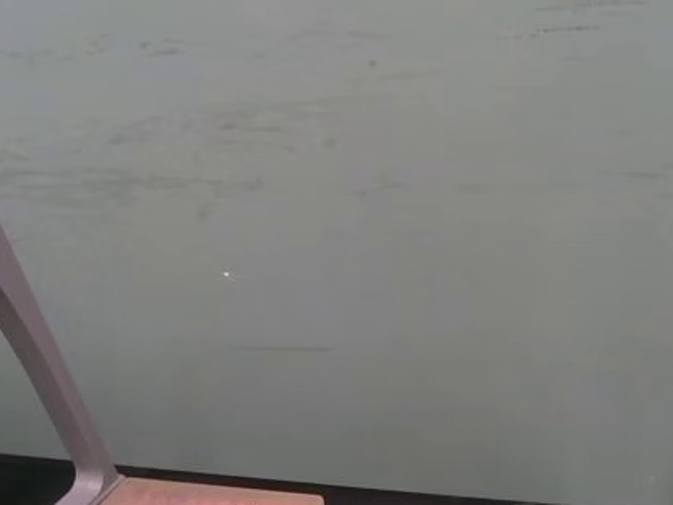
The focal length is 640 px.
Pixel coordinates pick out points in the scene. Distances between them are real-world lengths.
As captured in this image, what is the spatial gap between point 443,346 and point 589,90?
0.915ft

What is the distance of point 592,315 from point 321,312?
10.74 inches

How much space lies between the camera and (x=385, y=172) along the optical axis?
0.625 meters

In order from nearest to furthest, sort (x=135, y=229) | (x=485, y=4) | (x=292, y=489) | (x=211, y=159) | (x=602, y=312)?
(x=292, y=489)
(x=485, y=4)
(x=602, y=312)
(x=211, y=159)
(x=135, y=229)

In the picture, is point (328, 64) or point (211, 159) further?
point (211, 159)

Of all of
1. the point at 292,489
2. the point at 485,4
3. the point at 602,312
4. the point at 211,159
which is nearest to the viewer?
the point at 292,489

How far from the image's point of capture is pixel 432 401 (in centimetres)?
67.7

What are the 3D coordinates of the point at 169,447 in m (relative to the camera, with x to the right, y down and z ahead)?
(-0.209, 0.243, 0.783)

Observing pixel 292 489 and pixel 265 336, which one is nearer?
pixel 292 489

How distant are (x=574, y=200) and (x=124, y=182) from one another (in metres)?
0.461

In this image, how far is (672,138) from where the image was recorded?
55.5cm

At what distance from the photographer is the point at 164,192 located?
0.687 metres

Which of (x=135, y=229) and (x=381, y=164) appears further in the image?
(x=135, y=229)

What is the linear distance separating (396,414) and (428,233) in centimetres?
20.8

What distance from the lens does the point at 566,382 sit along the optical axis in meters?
0.634

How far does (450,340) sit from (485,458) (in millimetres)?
145

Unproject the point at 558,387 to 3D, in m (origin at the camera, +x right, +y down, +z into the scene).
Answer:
(0.226, 0.137, 0.637)

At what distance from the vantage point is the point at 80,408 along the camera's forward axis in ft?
1.274

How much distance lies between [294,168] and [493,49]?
21.6cm

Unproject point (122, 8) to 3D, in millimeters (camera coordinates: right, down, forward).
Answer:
(-209, -237, 645)

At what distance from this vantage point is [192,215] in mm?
686

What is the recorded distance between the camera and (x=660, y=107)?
551mm

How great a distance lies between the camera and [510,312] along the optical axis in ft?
2.066
